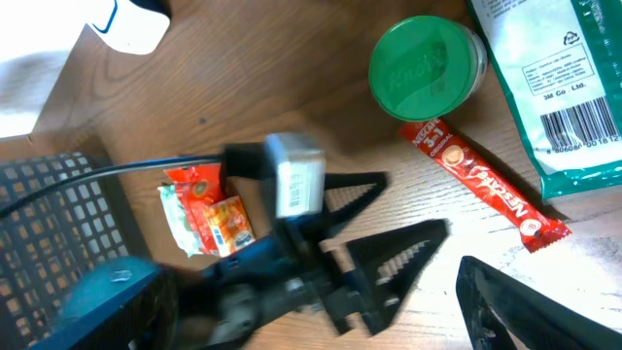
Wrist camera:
Which side of the frame, right or left, is free of the red packet near (441, 145)?

left

Splitting the photo down the middle, which half would be safe to throw away if the red packet near (441, 145) is needed, right or left?

left

Measuring distance in pixels from the image's bottom edge, which of the green-lidded jar near (429, 63) or the red packet near (441, 145) is closer?

the red packet

Would the green-lidded jar near (429, 63) be on the left or right hand side of a person facing the camera head-on?

left

